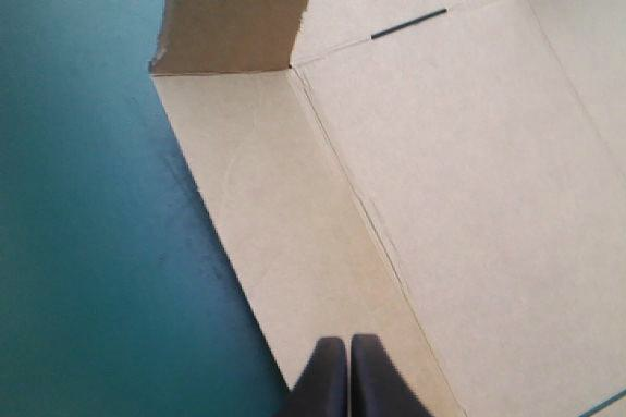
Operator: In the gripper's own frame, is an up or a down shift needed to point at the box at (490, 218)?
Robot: Down.
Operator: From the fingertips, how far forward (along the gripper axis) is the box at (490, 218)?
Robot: About 0.234m.
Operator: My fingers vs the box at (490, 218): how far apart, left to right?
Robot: 0.097m to the right.
